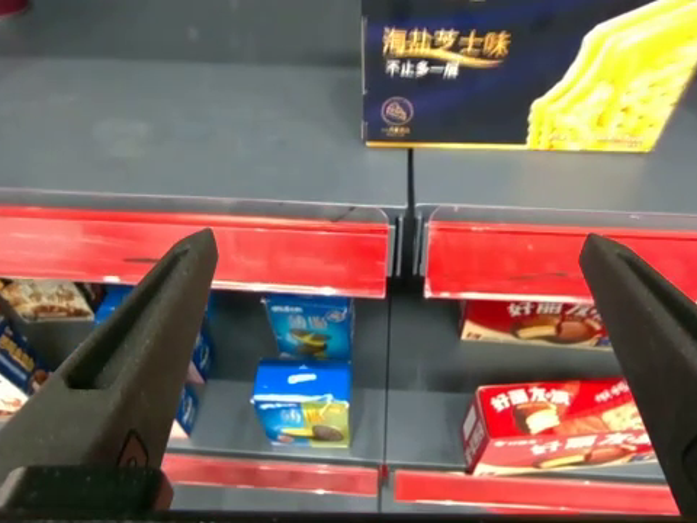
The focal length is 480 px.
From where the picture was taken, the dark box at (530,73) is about 23.4 cm away.
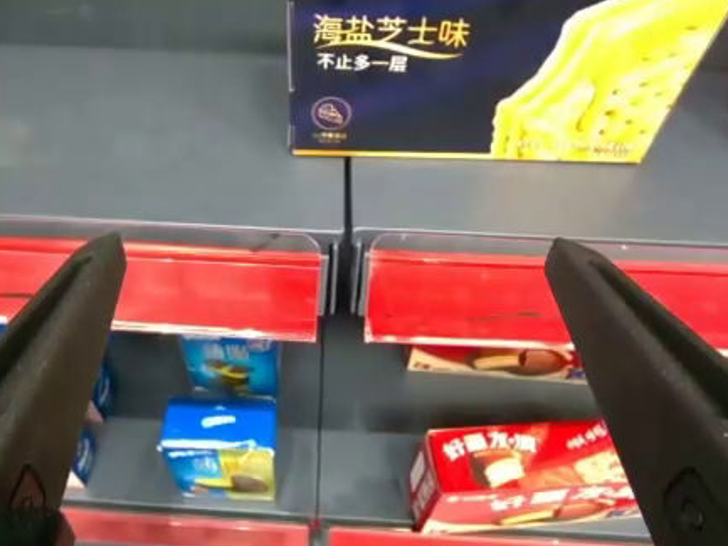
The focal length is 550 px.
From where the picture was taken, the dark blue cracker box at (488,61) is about 22.9 cm away.
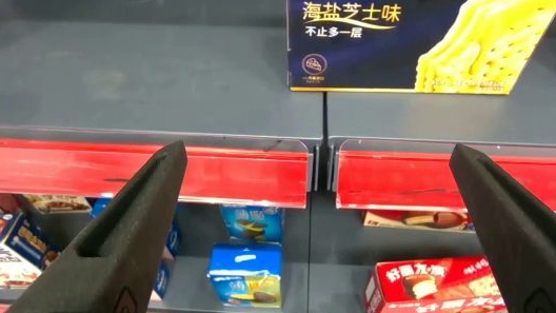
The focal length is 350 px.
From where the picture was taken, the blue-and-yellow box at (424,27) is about 21.6 cm away.
